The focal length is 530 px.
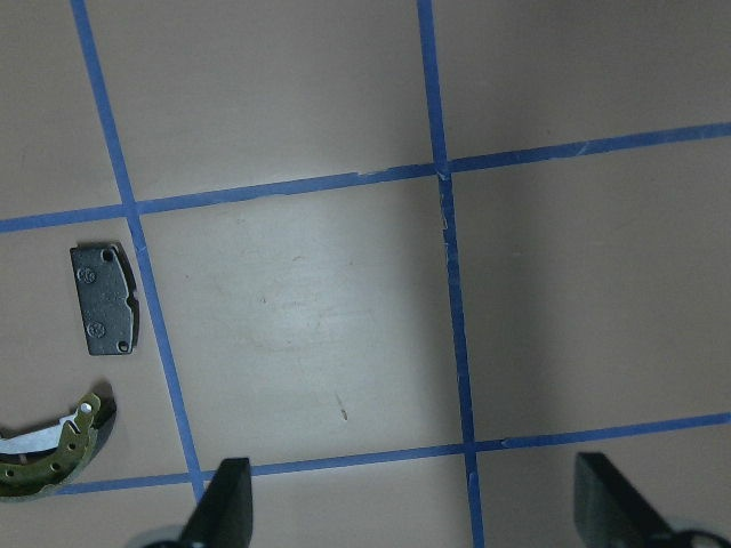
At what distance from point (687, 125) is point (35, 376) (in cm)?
55.1

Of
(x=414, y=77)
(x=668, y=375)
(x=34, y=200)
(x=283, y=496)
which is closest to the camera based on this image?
(x=414, y=77)

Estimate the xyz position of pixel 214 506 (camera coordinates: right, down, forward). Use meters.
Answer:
(-0.035, 0.052, 0.118)

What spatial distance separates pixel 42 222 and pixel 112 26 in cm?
15.7

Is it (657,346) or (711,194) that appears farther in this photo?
(657,346)

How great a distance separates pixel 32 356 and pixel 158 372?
0.10 meters

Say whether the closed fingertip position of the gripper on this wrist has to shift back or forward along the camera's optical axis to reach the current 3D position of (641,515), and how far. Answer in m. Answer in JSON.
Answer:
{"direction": "back", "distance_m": 0.048}

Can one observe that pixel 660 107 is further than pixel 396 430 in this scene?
No

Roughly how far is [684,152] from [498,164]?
0.14 m

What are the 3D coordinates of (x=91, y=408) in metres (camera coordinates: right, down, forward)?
(-0.226, 0.108, 0.432)

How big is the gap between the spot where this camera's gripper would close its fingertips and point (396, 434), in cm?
30.4

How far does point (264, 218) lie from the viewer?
1.337ft

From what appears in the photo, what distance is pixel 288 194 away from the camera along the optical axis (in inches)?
15.85

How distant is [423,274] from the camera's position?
1.367 feet

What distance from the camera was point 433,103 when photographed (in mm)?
383

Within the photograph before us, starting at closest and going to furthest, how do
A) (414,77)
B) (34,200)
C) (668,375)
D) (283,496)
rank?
(414,77), (34,200), (668,375), (283,496)

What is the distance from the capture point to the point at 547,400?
443 mm

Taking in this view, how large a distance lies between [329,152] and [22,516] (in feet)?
1.42

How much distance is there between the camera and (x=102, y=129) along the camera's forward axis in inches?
15.45

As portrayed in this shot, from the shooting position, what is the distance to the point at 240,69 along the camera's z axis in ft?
1.25

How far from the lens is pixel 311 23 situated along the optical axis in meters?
0.37

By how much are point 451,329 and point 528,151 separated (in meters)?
0.15

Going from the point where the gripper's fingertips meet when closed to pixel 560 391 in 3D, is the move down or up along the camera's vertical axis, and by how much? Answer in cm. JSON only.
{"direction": "down", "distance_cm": 3.8}

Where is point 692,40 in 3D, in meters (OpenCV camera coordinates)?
(0.227, -0.165, 0.369)

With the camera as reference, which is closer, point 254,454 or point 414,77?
point 414,77

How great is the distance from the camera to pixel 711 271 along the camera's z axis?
1.351 ft

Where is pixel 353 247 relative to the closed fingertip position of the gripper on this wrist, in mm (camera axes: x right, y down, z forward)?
(-24, -80, 252)
